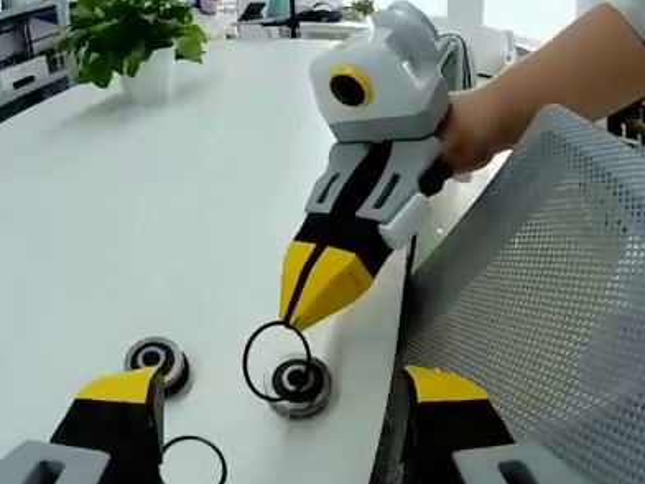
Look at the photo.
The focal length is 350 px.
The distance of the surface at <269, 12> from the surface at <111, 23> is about 1448mm.
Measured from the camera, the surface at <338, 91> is 193mm away.
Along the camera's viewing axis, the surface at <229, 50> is 1277mm out.
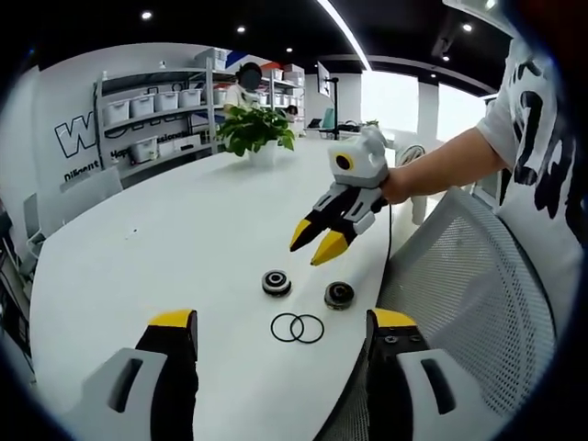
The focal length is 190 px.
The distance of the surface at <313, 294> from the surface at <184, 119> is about 3088mm.
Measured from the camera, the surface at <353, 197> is 279mm away.
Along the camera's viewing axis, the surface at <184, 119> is 2301mm out.
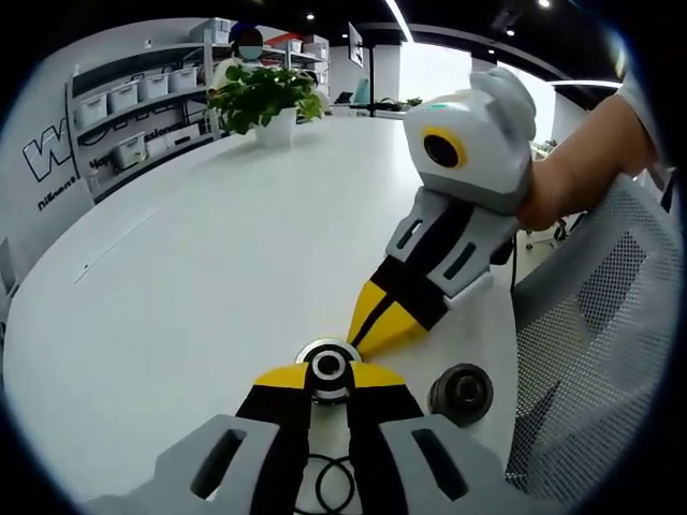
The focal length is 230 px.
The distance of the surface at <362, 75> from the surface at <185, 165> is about 4801mm.
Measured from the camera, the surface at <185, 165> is 609mm away.
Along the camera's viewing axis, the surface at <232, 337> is 158mm out.
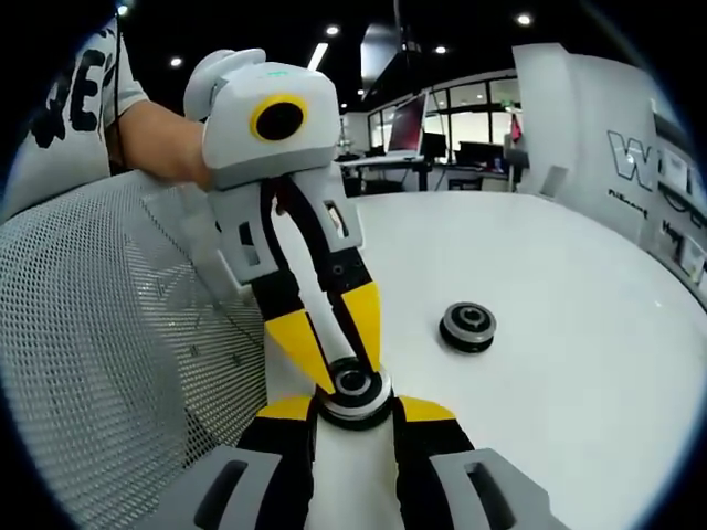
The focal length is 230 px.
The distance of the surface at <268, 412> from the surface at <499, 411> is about 131mm.
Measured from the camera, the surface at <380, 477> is 87mm away.
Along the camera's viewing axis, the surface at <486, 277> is 233mm out.
